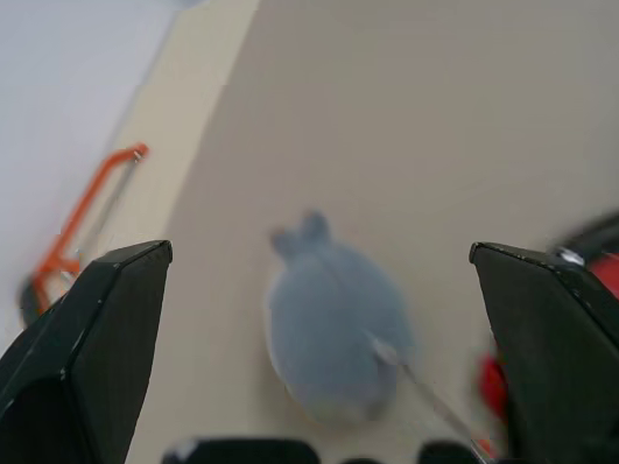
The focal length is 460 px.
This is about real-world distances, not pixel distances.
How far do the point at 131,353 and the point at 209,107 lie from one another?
1.629 ft

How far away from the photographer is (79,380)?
59mm

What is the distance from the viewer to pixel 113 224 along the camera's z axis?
525 mm

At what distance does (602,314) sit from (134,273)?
75mm

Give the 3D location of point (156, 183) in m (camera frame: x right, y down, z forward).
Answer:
(-0.174, -0.055, 0.516)

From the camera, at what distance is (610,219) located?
22.3 cm

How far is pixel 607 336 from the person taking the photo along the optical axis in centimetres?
6.7

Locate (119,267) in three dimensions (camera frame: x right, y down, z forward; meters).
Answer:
(-0.032, 0.006, 0.076)

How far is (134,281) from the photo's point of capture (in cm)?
8.0

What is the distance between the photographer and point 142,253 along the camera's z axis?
8.8cm

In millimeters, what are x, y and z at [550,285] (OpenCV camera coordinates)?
(40, 9, 79)

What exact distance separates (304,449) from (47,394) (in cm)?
3.3

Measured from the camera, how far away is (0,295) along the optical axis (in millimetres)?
519

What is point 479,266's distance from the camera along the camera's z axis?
107mm

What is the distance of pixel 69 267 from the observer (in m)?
0.523

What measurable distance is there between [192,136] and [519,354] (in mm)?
485

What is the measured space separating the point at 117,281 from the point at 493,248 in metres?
0.077
